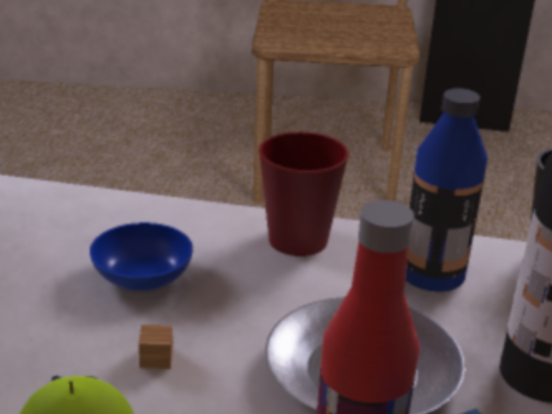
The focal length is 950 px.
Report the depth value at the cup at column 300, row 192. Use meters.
0.879 m
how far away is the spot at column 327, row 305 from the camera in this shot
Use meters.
0.824 m
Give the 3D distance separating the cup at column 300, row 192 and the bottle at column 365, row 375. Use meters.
0.338 m
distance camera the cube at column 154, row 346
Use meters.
0.757 m
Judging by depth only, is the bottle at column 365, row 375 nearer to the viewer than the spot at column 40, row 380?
yep
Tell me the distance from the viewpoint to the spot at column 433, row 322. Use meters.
0.806 m
